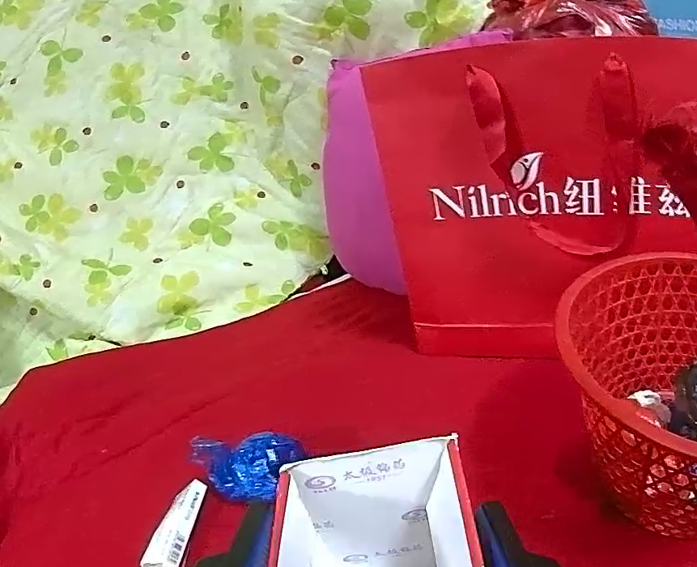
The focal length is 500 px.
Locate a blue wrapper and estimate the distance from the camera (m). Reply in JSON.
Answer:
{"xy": [248, 462], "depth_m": 0.416}

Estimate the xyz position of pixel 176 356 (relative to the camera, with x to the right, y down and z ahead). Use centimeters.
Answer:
(-28.9, 11.4, 79.3)

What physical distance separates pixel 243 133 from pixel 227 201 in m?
0.159

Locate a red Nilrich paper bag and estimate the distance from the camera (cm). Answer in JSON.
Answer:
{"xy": [535, 195], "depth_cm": 45.0}

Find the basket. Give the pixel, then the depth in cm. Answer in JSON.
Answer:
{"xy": [624, 349], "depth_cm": 39.6}

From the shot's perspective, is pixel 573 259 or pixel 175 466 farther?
pixel 175 466

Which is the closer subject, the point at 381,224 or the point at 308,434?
the point at 308,434

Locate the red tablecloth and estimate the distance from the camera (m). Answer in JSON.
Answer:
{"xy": [130, 430], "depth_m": 0.638}

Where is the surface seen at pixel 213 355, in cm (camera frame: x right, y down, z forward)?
(-21.7, 11.1, 77.0)

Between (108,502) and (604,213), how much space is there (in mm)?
637

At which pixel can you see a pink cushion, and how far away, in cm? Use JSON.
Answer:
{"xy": [357, 219], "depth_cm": 74.0}

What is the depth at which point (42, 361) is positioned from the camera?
0.993 m

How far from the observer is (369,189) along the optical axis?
692 mm

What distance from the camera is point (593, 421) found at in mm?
295

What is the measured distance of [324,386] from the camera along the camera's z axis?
59.2 cm

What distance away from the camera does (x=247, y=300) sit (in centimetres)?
97.2

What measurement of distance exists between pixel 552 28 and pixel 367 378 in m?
0.467

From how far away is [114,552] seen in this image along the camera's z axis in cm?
43.3

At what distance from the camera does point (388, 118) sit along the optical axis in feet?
1.571

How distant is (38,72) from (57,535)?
96.8 cm

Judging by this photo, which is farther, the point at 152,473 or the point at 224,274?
the point at 224,274

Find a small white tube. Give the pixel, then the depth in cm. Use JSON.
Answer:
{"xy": [175, 543], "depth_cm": 39.3}

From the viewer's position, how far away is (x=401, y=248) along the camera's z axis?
534 mm
